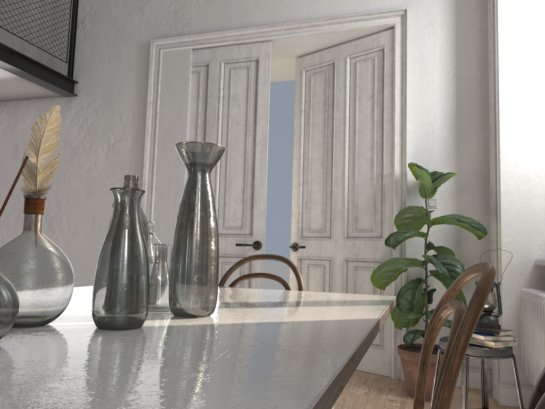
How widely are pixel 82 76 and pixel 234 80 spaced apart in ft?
5.48

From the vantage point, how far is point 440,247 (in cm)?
335

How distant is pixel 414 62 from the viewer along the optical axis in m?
3.80

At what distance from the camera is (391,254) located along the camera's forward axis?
3.72m

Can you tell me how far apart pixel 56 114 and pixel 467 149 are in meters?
3.28

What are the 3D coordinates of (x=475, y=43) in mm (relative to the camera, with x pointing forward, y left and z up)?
(3671, -1575, 1280)

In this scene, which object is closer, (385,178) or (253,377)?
(253,377)

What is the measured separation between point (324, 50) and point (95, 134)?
2.38 metres

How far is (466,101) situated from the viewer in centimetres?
365

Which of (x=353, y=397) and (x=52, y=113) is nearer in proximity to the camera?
(x=52, y=113)

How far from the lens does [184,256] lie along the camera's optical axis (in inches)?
40.0

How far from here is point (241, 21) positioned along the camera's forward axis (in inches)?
170

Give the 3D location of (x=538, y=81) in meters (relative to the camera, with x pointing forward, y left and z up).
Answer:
(3.17, -1.79, 0.85)

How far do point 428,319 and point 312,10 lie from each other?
9.02ft

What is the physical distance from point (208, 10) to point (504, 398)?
13.0 feet

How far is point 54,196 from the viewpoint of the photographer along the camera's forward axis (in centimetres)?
477

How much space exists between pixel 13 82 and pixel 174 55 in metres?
1.56

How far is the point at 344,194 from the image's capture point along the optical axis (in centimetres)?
405

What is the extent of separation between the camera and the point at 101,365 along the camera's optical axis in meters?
0.58

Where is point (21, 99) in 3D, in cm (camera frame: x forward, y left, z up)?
(500, 266, 116)

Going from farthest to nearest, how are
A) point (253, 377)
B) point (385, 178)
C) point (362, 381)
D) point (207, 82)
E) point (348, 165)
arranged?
point (207, 82)
point (348, 165)
point (385, 178)
point (362, 381)
point (253, 377)

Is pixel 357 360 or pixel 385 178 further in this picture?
pixel 385 178

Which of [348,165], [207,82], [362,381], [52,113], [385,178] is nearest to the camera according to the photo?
[52,113]
